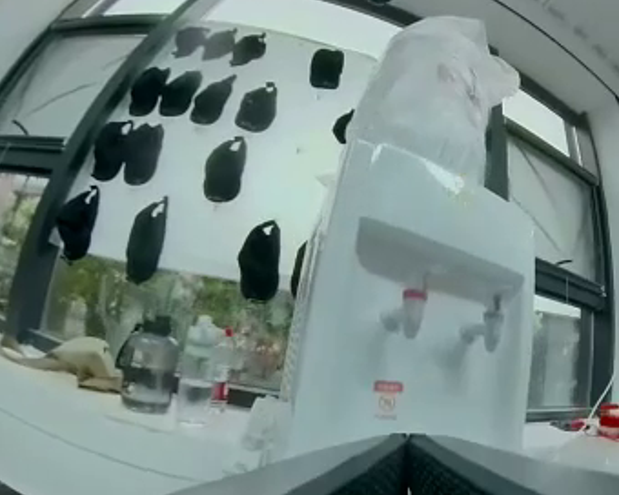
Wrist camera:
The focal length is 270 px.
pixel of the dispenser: (x=408, y=321)
